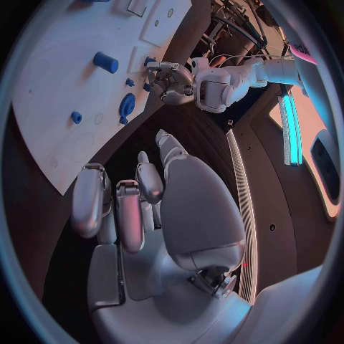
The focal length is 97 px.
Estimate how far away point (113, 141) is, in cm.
30.1
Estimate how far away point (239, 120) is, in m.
2.346
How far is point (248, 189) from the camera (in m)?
1.279
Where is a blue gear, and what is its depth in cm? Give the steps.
Location: (127, 107)
Edge pixels: (121, 117), (133, 94)
Span in pixels = sqrt((133 - 121)**2 + (117 - 94)**2) = 26 px
Actual span ~ 6.0 cm
Depth = focal length * actual span / span in pixels = 97 * 6.0 / 26 = 22.4 cm
